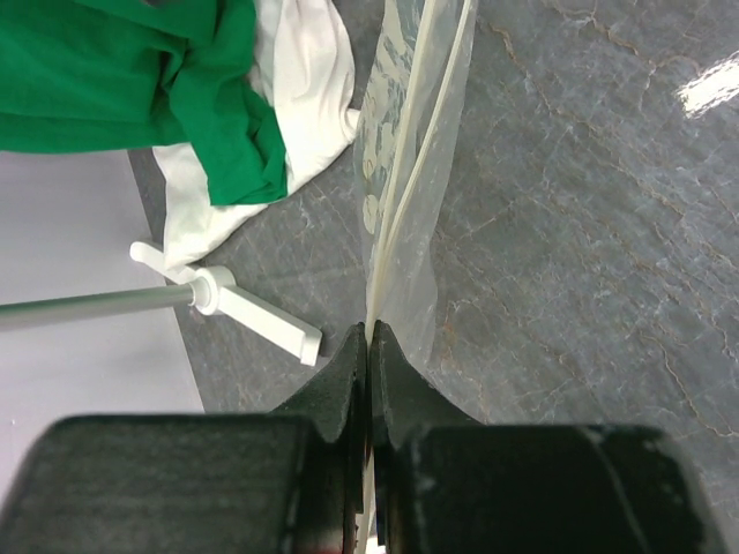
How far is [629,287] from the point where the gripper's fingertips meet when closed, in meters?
0.208

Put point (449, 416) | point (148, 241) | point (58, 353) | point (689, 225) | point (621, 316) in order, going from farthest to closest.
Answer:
1. point (148, 241)
2. point (58, 353)
3. point (621, 316)
4. point (689, 225)
5. point (449, 416)

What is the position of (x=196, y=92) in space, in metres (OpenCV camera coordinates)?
(-0.166, -0.172, 0.417)

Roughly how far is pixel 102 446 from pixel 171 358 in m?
0.651

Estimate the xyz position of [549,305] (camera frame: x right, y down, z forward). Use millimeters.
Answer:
(120, 18, 313)

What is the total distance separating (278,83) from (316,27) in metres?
0.058

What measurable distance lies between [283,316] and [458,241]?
20.8cm

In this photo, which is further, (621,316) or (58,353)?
(58,353)

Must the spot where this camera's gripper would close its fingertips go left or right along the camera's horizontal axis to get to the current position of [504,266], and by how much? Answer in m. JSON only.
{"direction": "right", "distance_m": 0.095}

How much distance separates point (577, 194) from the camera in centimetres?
29.4

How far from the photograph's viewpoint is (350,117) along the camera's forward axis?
0.390 metres

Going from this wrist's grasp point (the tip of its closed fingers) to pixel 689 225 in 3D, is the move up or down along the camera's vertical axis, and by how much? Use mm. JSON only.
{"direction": "up", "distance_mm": 49}

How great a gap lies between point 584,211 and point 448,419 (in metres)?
0.259

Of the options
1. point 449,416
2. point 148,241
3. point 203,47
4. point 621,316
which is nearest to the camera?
point 449,416

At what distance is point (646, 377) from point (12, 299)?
0.638m

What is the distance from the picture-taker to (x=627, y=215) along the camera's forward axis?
10.93 inches

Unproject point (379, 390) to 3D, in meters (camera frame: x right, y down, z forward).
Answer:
(0.001, 0.023, 0.091)

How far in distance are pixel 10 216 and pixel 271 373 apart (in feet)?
1.237

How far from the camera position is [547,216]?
0.307 meters

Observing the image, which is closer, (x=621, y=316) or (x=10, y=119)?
(x=621, y=316)

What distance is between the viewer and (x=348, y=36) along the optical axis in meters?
0.392

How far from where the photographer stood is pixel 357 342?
0.406 ft

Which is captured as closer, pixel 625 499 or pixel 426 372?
pixel 625 499

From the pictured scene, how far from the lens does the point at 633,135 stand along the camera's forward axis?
271mm

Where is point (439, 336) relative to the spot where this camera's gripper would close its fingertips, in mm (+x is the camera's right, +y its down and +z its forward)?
(53, 29, 221)

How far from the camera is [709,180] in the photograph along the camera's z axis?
0.251 metres

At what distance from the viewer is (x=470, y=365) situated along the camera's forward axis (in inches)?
13.99
